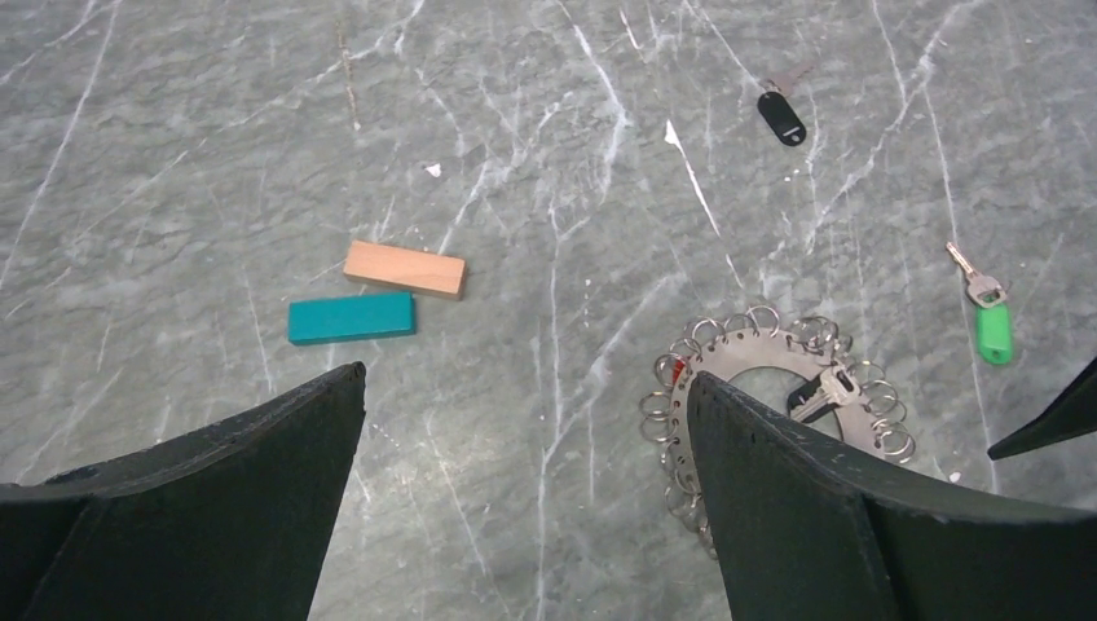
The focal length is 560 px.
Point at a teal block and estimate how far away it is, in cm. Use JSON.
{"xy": [336, 320], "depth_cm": 34.7}
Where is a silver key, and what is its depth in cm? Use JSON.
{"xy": [985, 287], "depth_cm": 39.3}
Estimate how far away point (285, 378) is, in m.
0.346
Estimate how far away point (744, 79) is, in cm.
44.0
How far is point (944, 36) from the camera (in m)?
0.467
